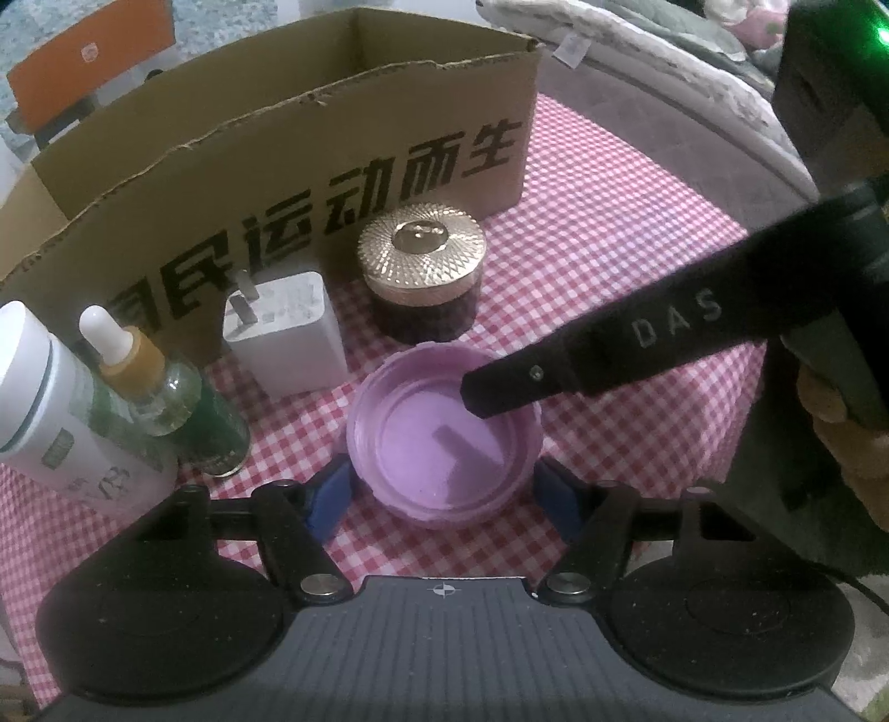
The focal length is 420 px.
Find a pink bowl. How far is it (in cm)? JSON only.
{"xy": [443, 467], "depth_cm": 15.0}
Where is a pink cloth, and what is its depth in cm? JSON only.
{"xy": [603, 221], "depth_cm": 23.9}
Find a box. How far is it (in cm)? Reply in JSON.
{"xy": [257, 156], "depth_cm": 12.7}
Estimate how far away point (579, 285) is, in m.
0.210
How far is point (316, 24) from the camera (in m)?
0.240
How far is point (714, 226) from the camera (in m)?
0.244
